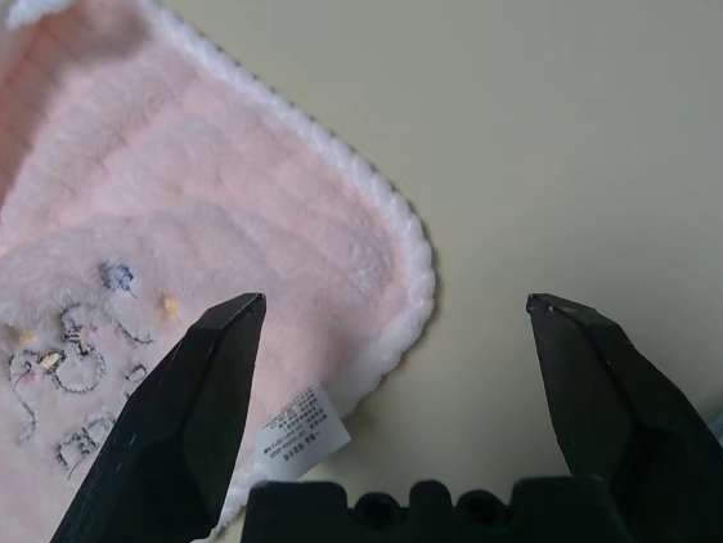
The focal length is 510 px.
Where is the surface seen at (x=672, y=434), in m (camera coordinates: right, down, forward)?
(0.046, 0.024, 0.076)

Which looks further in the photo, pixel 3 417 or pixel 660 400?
pixel 3 417

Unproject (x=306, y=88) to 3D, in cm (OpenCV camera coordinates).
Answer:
(-2.1, -6.8, 18.6)

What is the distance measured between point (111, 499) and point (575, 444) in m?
0.08

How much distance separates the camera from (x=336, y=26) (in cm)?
19.3

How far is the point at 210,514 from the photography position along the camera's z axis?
0.09 meters

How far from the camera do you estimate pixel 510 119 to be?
0.598ft

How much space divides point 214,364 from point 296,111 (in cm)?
12.1

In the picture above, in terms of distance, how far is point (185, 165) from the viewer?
0.18m

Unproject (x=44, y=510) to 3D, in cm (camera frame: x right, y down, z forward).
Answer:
(-10.0, 7.5, 15.3)

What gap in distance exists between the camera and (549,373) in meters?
0.11

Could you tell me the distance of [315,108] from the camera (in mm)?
184

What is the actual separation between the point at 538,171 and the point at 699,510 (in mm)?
127

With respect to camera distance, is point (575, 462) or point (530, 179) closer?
point (575, 462)

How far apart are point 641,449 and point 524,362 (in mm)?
84

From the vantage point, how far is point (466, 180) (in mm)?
177

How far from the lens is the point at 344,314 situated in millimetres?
166

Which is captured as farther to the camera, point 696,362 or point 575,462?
point 696,362

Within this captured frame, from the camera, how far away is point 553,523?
2.43 inches

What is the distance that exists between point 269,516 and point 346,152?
0.452ft

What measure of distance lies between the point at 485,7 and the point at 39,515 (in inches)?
9.31
